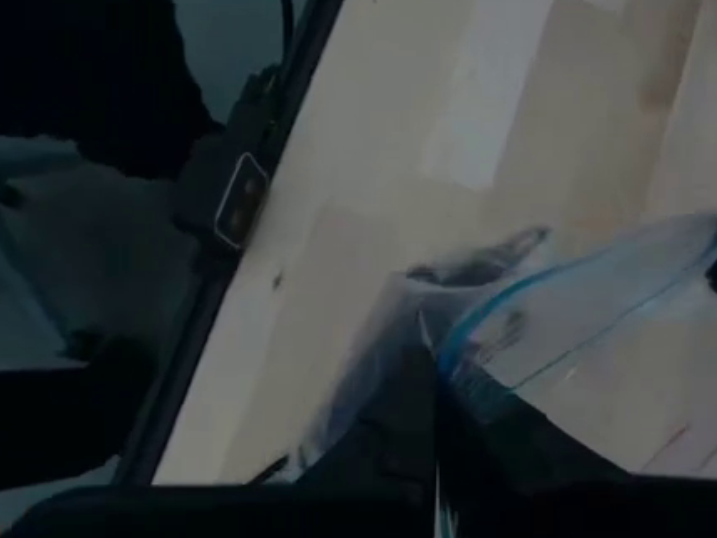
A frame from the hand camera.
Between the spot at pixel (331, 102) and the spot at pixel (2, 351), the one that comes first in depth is the spot at pixel (331, 102).
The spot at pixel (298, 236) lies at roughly 30.6 centimetres from the camera.
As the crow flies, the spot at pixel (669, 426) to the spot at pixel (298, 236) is 22.6 centimetres.
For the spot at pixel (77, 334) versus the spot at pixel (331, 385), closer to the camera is the spot at pixel (331, 385).
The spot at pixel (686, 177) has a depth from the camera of 30.2 centimetres.
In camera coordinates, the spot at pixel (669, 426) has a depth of 27.9 centimetres.
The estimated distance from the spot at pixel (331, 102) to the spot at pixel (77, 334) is 82.8 centimetres.
